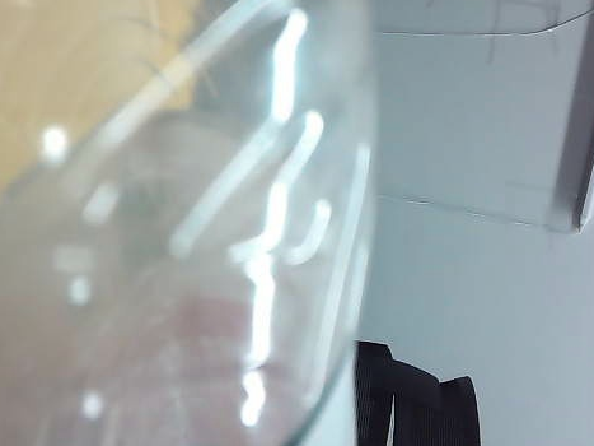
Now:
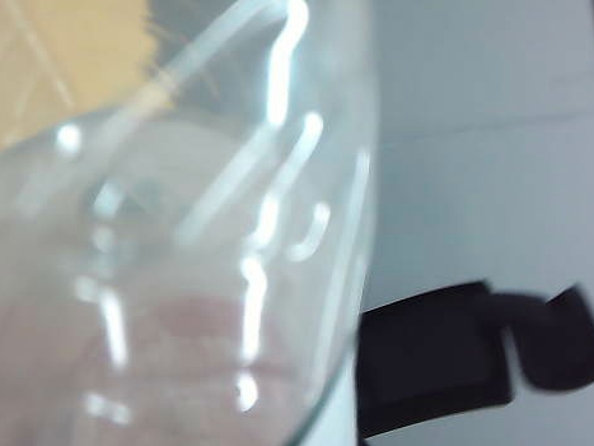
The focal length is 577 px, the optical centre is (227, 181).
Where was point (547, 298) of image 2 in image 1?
[441, 379]
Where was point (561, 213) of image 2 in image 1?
[473, 303]
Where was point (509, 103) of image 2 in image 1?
[462, 188]
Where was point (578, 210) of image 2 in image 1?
[488, 306]
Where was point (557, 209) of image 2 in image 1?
[471, 299]
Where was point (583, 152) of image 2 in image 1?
[510, 255]
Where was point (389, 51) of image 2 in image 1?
[373, 102]
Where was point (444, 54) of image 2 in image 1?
[421, 122]
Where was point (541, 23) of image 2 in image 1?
[515, 126]
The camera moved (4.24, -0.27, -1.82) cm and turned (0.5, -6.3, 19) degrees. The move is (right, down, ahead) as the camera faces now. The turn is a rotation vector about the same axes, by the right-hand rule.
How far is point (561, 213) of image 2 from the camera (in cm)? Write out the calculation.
Match in image 1: (473, 303)
Lens distortion: small
Without the rotation = (473, 303) rotated by (-0.5, 6.3, -19) degrees = (581, 213)
Shift in x = 581 − 561 = 20 px
Pixels from centre = 581 − 227 = 354 px
Depth = (focal length × move right − pixels from centre × move ahead) ÷ shift = (577 × 4.24 − 354 × (-1.82)) ÷ 20 = (2446.48 − (-644.28)) ÷ 20 = 3090.76 ÷ 20 = 154.5 cm
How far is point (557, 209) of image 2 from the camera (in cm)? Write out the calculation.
Match in image 1: (471, 299)
Lens distortion: small
Without the rotation = (471, 299) rotated by (-0.5, 6.3, -19) degrees = (577, 209)
Shift in x = 577 − 557 = 20 px
Pixels from centre = 577 − 227 = 350 px
Depth = (focal length × move right − pixels from centre × move ahead) ÷ shift = (577 × 4.24 − 350 × (-1.82)) ÷ 20 = (2446.48 − (-637)) ÷ 20 = 3083.48 ÷ 20 = 154.2 cm
